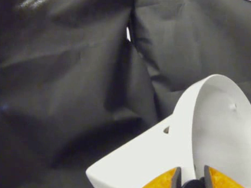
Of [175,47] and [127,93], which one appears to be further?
[175,47]

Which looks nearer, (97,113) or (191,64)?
(97,113)

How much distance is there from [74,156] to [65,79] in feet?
0.52

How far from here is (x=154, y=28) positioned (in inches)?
22.48

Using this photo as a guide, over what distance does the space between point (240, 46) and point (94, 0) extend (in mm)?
465

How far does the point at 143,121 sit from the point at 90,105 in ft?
0.54

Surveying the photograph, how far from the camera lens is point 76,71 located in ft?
1.15

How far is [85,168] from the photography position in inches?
12.18

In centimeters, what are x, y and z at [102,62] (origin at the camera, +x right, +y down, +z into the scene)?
(-5.7, -8.2, 40.6)

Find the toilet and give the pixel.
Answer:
[127, 168]

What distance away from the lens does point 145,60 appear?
0.60 meters

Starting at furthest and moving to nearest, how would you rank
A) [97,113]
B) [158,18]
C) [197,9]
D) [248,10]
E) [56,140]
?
[158,18]
[197,9]
[248,10]
[97,113]
[56,140]

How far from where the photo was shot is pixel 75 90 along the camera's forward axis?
334 mm

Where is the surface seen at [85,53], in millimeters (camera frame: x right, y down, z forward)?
(-93, -98, 379)

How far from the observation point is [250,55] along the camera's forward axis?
44.2cm

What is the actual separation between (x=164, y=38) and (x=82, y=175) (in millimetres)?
515

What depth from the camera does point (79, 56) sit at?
0.36 metres

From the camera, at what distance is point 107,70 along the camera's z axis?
413 millimetres
